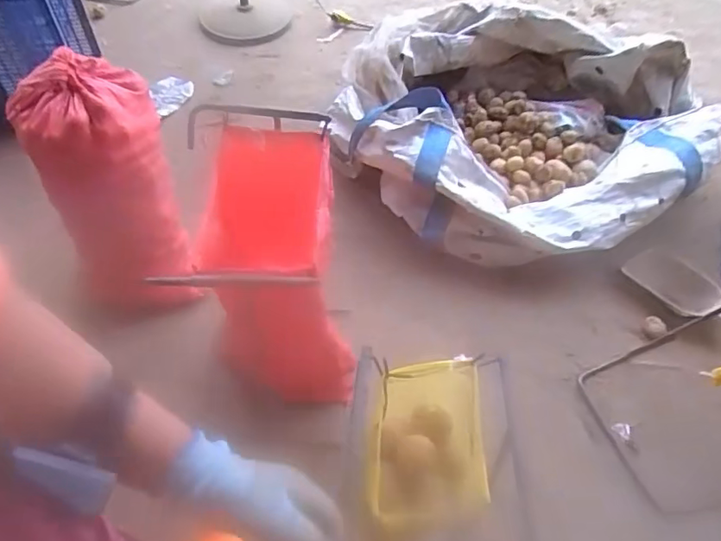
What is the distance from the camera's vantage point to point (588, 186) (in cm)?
161.7

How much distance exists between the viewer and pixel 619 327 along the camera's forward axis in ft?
4.76

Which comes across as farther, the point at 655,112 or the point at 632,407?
the point at 655,112

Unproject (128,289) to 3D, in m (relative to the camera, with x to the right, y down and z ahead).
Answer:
(-0.629, 0.050, 1.346)

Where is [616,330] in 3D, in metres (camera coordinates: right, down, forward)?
(0.685, 0.161, 1.445)

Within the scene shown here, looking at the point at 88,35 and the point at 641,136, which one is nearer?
the point at 641,136

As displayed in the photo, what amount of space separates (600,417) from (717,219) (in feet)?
3.26

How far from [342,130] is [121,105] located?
2.459ft

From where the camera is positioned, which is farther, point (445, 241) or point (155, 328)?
point (445, 241)

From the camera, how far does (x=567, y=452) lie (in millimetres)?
1377

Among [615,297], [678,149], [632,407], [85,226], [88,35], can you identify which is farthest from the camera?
[88,35]

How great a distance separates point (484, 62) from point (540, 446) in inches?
51.54

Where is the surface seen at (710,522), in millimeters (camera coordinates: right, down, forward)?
(755, 546, 1182)

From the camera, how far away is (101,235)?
1241 mm

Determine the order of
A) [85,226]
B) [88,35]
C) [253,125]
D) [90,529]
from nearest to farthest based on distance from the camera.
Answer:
[90,529]
[253,125]
[85,226]
[88,35]

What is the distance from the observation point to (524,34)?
1.81m

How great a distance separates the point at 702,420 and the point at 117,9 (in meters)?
2.60

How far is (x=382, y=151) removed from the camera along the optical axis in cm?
154.4

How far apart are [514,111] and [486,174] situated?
0.36 meters

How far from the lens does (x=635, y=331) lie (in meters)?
1.45

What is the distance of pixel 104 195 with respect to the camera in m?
1.15

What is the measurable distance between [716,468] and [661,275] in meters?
0.51

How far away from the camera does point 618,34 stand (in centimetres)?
203.3
